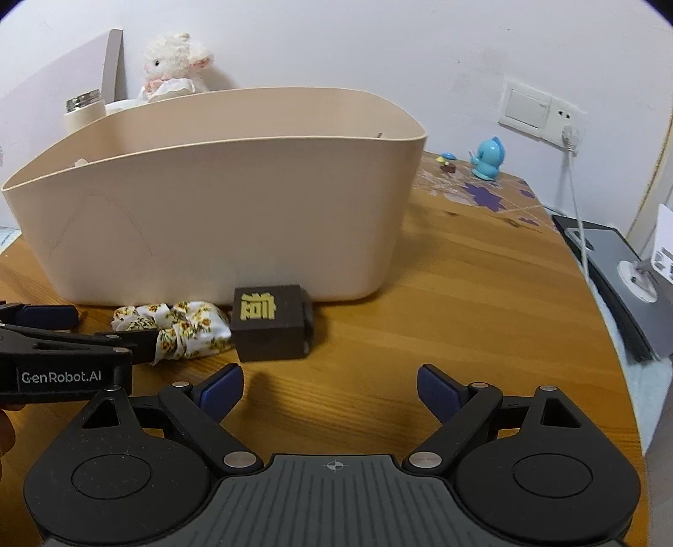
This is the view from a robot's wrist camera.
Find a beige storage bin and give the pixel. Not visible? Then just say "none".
(219, 219)

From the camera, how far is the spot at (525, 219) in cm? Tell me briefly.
I'd estimate 35.1 centimetres.

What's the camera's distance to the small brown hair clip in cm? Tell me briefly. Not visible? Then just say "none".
none

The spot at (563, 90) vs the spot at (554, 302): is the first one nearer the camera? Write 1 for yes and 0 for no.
0

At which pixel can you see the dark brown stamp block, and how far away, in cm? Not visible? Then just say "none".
(269, 324), 16.3 centimetres

